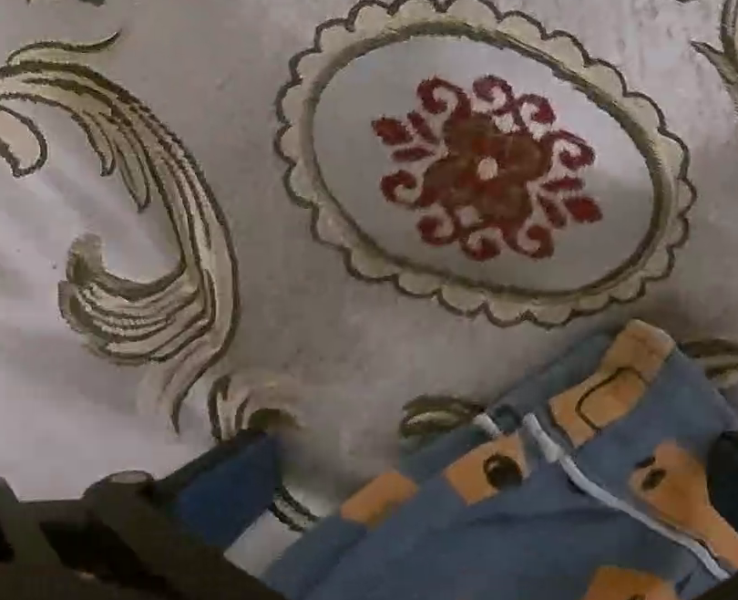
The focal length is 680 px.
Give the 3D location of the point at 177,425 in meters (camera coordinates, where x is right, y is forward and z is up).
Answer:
(-0.042, 0.142, -0.027)

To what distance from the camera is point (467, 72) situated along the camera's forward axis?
138 millimetres

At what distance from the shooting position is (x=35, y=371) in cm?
13.4

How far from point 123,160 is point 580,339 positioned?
11.5cm

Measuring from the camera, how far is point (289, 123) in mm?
147

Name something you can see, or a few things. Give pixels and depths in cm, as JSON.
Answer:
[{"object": "flowered bedspread", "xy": [141, 98], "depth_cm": 14.9}]

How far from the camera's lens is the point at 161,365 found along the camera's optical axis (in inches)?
5.67

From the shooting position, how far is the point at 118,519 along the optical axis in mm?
84

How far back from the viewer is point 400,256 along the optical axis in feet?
0.490

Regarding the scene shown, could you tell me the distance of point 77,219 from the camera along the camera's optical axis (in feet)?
0.471

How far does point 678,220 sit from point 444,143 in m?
0.059

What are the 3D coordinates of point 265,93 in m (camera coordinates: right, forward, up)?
(-0.024, 0.146, 0.046)

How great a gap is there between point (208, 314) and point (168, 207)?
0.026 meters

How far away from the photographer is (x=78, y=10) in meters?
0.147
